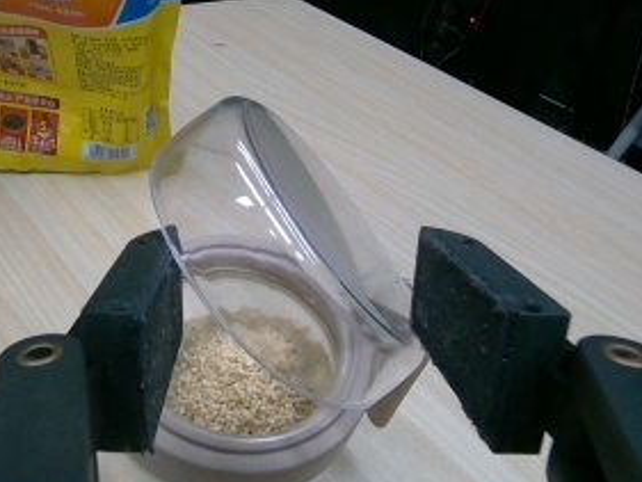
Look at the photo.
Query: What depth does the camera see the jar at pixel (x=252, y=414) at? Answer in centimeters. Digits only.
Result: 15.0
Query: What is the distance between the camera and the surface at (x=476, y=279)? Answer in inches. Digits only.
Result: 3.3
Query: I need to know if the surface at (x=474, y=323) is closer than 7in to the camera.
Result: Yes
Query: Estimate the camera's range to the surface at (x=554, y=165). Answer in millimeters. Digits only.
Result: 493
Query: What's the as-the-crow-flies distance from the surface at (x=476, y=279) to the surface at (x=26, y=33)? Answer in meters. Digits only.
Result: 0.273
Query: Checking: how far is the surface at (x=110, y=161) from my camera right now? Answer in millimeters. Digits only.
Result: 308
